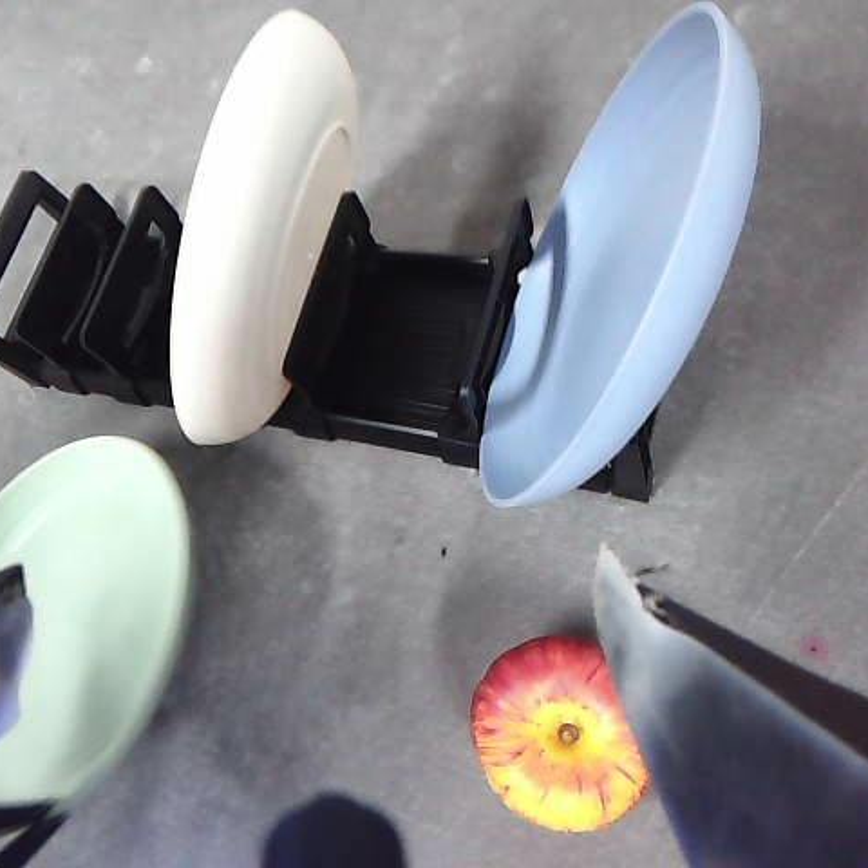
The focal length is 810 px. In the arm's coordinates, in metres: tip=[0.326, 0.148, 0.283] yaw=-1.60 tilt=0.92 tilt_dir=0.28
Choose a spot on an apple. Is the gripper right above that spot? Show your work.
Apple: at (559, 733)
Spot straight below the gripper: (513, 746)
Offset right in the picture ≈ 0.017 m
Offset up in the picture ≈ 0.004 m
Picture right, in the arm's axes = (cos(yaw), sin(yaw)) = (cos(-1.60), sin(-1.60)) = (-0.029, -1.000)
Picture up, in the arm's axes = (-sin(yaw), cos(yaw)) = (1.000, -0.029)
Move = offset right × picture right + offset up × picture up = 0.017 × (-0.029, -1.000) + 0.004 × (1.000, -0.029) = (0.004, -0.017) m
Goal = tip + move = (0.326, 0.148) + (0.004, -0.017) = (0.330, 0.131) m
Length of the move = √(0.004² + (-0.017)²) = 0.017 m
Lined up (within 0.02 m)? 0.017 < 0.02, so yes
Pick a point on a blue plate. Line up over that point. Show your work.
Blue plate: at (624, 272)
Spot straight below the gripper: (513, 746)
Offset right in the picture ≈ 0.069 m
Offset up in the picture ≈ 0.185 m
Picture right, in the arm's axes = (cos(yaw), sin(yaw)) = (cos(-1.60), sin(-1.60)) = (-0.029, -1.000)
Picture up, in the arm's axes = (-sin(yaw), cos(yaw)) = (1.000, -0.029)
Move = offset right × picture right + offset up × picture up = 0.069 × (-0.029, -1.000) + 0.185 × (1.000, -0.029) = (0.183, -0.074) m
Goal = tip + move = (0.326, 0.148) + (0.183, -0.074) = (0.509, 0.074) m
Length of the move = √(0.183² + (-0.074)²) = 0.197 m
Lined up already (within 0.02 m)? 0.197 ≥ 0.02, so no
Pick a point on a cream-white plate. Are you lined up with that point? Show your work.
Cream-white plate: at (263, 225)
Spot straight below the gripper: (513, 746)
Offset right in the picture ≈ -0.058 m
Offset up in the picture ≈ 0.171 m
Picture right, in the arm's axes = (cos(yaw), sin(yaw)) = (cos(-1.60), sin(-1.60)) = (-0.029, -1.000)
Picture up, in the arm's axes = (-sin(yaw), cos(yaw)) = (1.000, -0.029)
Move = offset right × picture right + offset up × picture up = -0.058 × (-0.029, -1.000) + 0.171 × (1.000, -0.029) = (0.173, 0.053) m
Goal = tip + move = (0.326, 0.148) + (0.173, 0.053) = (0.499, 0.201) m
Length of the move = √(0.173² + 0.053²) = 0.181 m
Lined up (within 0.02 m)? 0.181 ≥ 0.02, so no
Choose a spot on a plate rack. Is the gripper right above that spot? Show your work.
Plate rack: at (398, 333)
Spot straight below the gripper: (513, 746)
Offset right in the picture ≈ -0.047 m
Offset up in the picture ≈ 0.222 m
Picture right, in the arm's axes = (cos(yaw), sin(yaw)) = (cos(-1.60), sin(-1.60)) = (-0.029, -1.000)
Picture up, in the arm's axes = (-sin(yaw), cos(yaw)) = (1.000, -0.029)
Move = offset right × picture right + offset up × picture up = -0.047 × (-0.029, -1.000) + 0.222 × (1.000, -0.029) = (0.223, 0.041) m
Goal = tip + move = (0.326, 0.148) + (0.223, 0.041) = (0.549, 0.189) m
Length of the move = √(0.223² + 0.041²) = 0.227 m
Lined up (within 0.02 m)? 0.227 ≥ 0.02, so no
